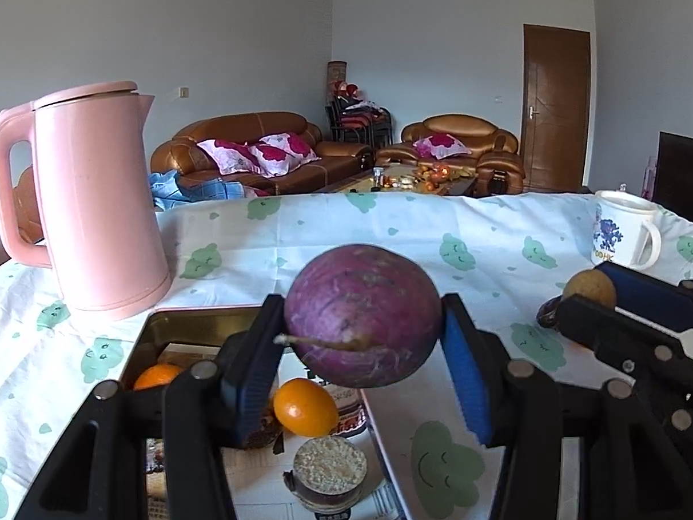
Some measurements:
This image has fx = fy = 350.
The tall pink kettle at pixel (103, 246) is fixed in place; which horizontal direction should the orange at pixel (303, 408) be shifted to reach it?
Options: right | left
left
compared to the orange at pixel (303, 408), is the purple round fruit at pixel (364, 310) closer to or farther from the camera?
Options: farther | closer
closer
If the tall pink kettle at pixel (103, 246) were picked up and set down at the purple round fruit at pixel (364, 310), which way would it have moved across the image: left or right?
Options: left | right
right
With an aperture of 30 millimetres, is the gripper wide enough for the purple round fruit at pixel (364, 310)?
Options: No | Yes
No
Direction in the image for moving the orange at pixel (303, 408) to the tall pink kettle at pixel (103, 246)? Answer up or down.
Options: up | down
up
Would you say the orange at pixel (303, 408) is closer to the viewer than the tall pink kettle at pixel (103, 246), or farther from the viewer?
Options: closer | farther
closer
